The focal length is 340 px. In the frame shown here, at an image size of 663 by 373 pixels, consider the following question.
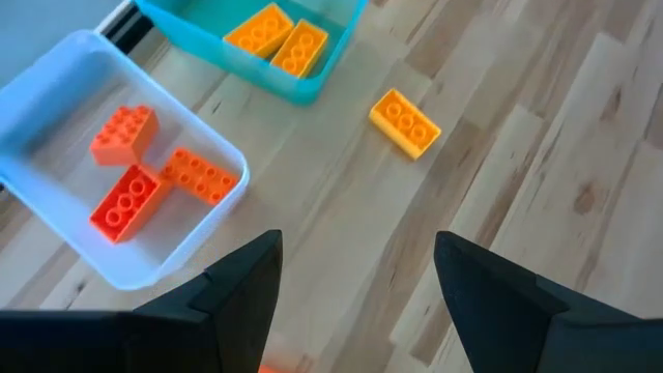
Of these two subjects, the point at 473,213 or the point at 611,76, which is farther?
the point at 611,76

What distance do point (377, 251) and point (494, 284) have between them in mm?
242

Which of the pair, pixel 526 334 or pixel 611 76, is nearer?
pixel 526 334

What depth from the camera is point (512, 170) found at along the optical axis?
343 mm

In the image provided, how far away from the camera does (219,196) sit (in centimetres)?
29.2

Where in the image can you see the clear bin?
(62, 104)

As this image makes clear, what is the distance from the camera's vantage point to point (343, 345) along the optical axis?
29.3cm

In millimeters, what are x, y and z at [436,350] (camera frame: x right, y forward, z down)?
(92, 298, 144)

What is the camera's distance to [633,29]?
39.5cm

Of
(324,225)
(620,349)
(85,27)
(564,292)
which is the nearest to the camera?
(620,349)

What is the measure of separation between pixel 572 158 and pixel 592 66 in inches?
4.65

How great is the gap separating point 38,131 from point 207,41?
0.171m

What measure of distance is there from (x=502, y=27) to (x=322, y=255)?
0.327 m

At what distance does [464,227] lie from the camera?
325 mm

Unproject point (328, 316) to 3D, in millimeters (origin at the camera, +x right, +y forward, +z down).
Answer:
(-4, 297, 112)

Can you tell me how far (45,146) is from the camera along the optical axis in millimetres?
306

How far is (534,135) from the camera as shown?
1.159 ft

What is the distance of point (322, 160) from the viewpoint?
0.328m
